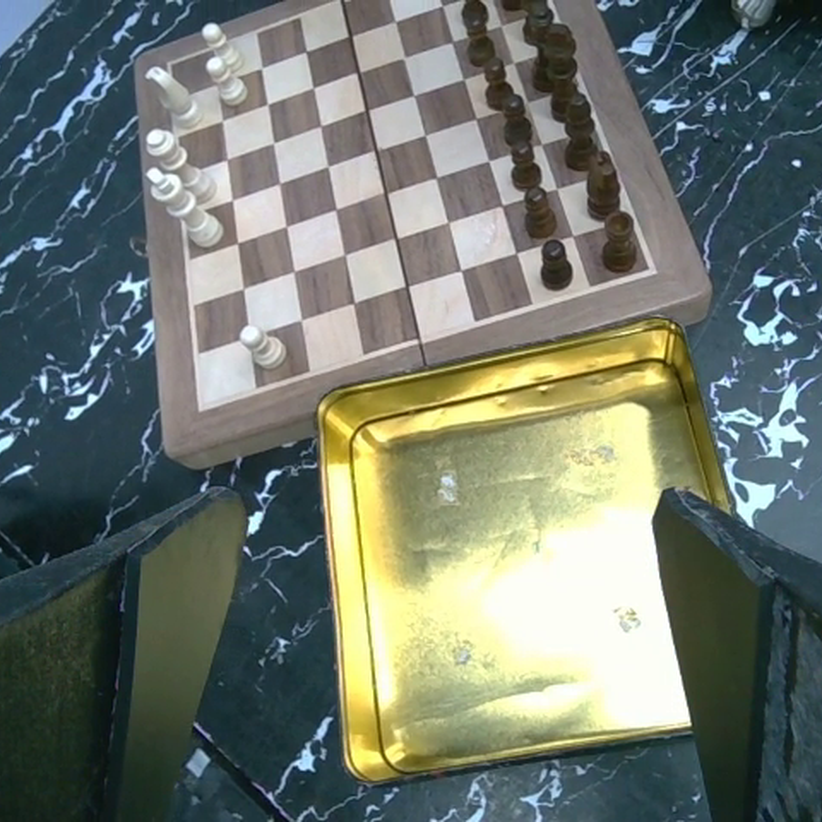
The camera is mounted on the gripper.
- Checking alignment with the board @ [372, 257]: does the arm go left or right?
- left
- The gold tin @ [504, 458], relative to the gripper: left side or right side?
- right
- would 170 millimetres of forward travel leave the gripper short of the board
- yes
